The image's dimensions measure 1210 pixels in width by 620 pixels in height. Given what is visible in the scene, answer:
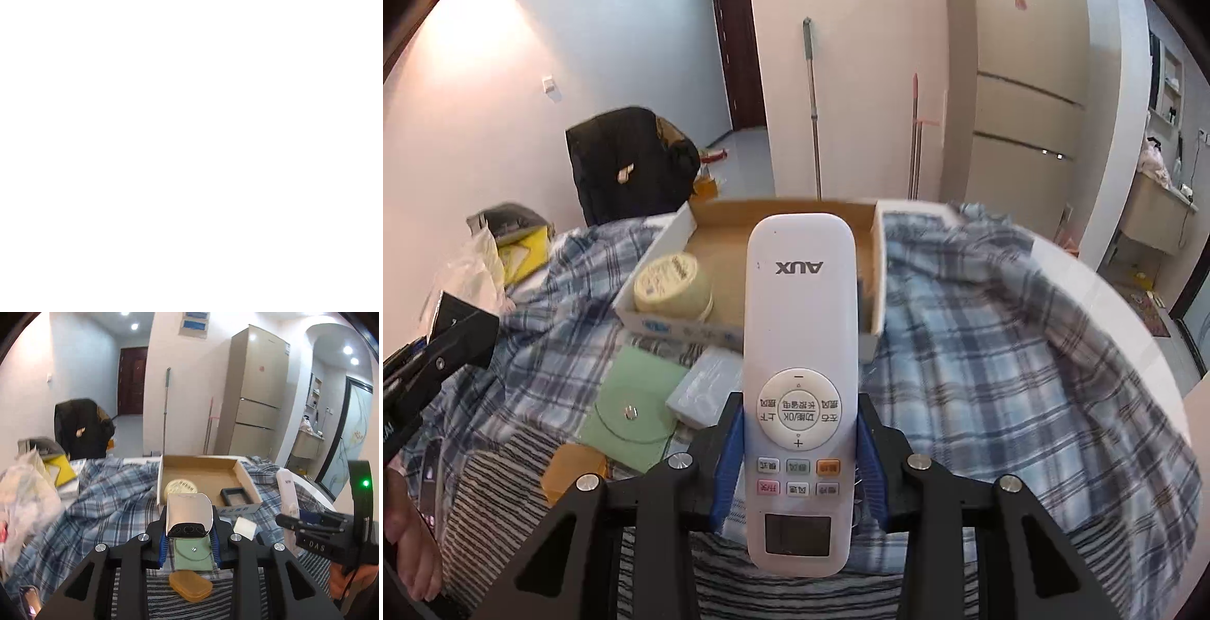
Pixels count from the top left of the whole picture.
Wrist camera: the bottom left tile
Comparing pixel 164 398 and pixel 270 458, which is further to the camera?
pixel 270 458

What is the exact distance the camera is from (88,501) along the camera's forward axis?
0.253 meters

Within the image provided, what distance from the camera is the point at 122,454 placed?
6.436 ft

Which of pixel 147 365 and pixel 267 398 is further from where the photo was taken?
pixel 147 365

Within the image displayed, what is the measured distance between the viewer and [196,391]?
151.3cm

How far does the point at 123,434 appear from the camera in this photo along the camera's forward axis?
2613 mm

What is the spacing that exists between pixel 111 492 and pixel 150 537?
0.920ft

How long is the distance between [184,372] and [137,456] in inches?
49.55

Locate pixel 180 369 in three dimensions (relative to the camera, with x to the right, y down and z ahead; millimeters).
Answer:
(-102, -1158, 1354)

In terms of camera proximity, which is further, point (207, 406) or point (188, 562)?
point (207, 406)

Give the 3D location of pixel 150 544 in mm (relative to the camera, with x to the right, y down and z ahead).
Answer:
(-23, 42, 76)

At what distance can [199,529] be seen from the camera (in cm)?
8.9

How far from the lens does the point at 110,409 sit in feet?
10.601

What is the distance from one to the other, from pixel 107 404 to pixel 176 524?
12.959 ft

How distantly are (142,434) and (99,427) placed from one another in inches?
60.69

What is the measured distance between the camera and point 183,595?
5.42 inches

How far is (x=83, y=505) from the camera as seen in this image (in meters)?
0.231
